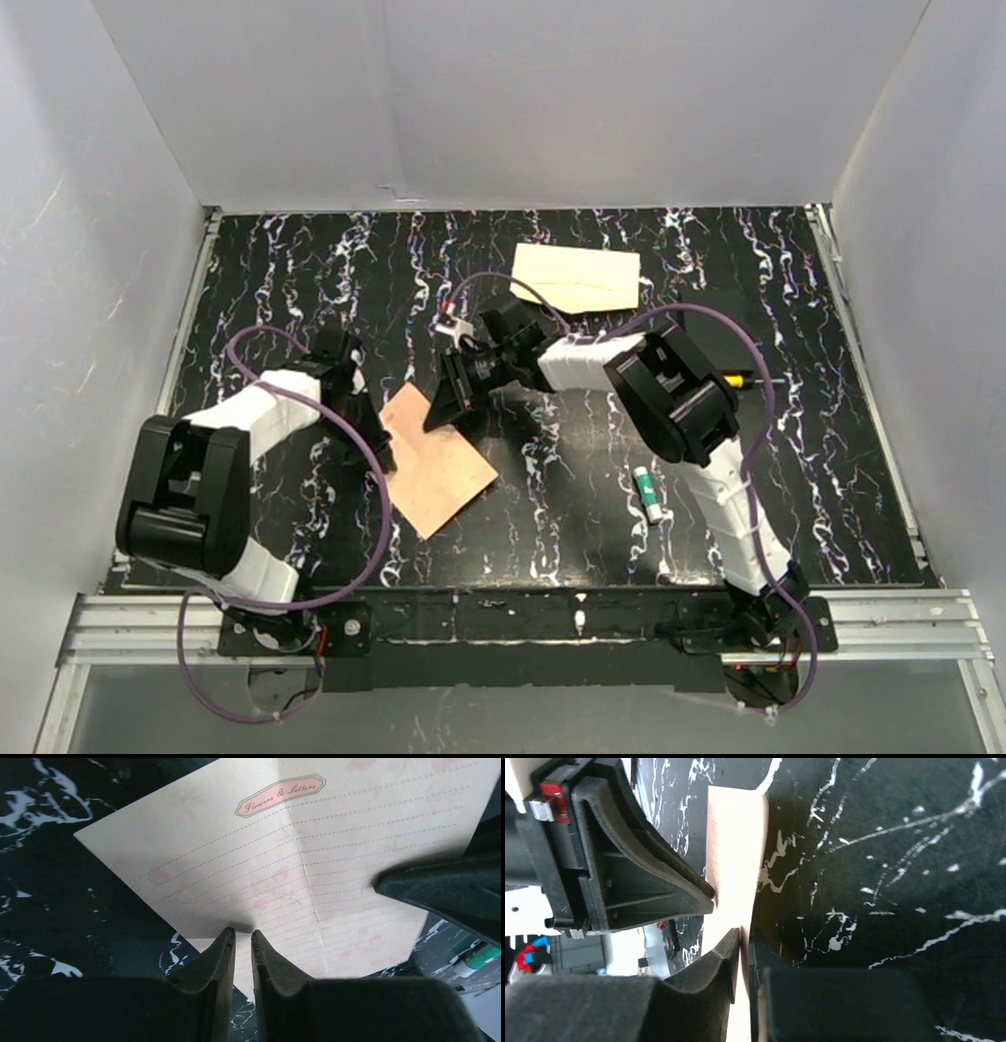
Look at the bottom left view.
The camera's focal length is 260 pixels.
Prompt: Which side of the fingers is the letter @ (307, 859) on, and how far over, in centimeters? Count right as positive.
Response: +3

